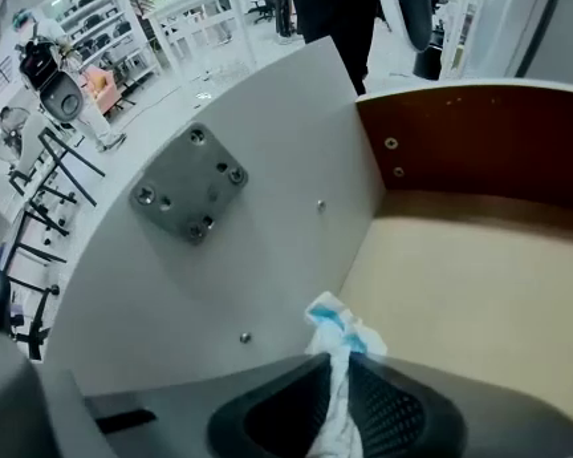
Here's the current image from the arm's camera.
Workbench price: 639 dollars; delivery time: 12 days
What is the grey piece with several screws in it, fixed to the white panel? A metal mounting plate
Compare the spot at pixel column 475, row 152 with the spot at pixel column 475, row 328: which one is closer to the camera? The spot at pixel column 475, row 328.
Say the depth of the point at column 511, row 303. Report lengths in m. 0.073 metres.
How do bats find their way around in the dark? Many bats make high-pitched calls and listen for the echoes.
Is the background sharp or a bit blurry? A bit blurry
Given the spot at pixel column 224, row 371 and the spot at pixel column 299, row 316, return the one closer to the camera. The spot at pixel column 224, row 371.
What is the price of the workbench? 639 dollars
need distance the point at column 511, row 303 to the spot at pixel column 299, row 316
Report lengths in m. 0.149 metres.
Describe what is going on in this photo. A dark gripper holds a crumpled white and blue cloth or tissue next to a white panel with screws and a metal plate. Beside the panel is a tan surface with a reddish-brown board behind it. A bright room with shelves, chairs and people is visible in the background.
